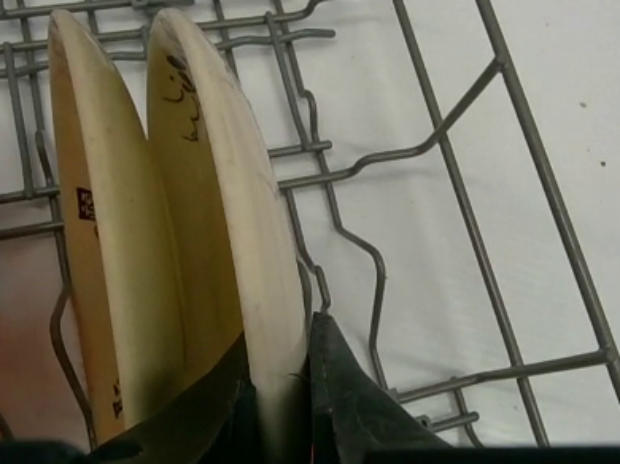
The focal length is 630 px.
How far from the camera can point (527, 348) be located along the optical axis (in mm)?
275

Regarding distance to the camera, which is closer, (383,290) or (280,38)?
(383,290)

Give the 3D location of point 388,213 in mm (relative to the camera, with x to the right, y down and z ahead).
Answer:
(35, -8, 284)

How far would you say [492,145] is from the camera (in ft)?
0.995

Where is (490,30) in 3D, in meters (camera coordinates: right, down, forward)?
(0.061, -0.067, 0.212)

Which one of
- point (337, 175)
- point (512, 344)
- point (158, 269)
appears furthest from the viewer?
point (337, 175)

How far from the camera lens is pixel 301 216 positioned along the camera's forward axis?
0.275 metres

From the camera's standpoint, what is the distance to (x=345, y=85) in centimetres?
29.9

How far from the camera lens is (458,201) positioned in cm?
27.4

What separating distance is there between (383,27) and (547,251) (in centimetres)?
13.5

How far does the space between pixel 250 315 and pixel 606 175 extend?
259 millimetres

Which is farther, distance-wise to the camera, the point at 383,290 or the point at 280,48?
the point at 280,48

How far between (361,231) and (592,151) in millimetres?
129

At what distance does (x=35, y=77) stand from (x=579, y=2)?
278mm

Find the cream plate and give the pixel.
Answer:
[226,213]

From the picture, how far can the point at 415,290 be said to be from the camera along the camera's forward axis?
275 mm

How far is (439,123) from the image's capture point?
0.261 m

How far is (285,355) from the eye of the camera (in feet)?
0.365
